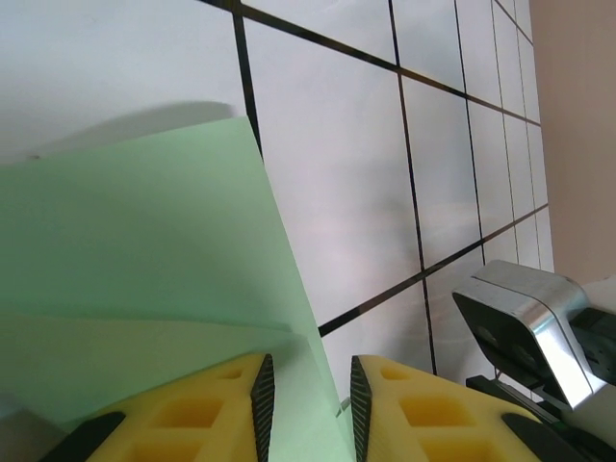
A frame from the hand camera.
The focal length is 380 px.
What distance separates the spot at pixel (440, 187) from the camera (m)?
0.213 m.

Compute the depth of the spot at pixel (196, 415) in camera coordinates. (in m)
0.073 m.

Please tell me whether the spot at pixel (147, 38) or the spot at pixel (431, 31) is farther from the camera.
The spot at pixel (431, 31).

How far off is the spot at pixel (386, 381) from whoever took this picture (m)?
0.075 m.

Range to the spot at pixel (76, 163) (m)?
0.073 m.

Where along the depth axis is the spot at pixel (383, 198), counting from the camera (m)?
0.164 m.

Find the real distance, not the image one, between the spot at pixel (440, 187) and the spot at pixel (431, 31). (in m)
0.091 m.

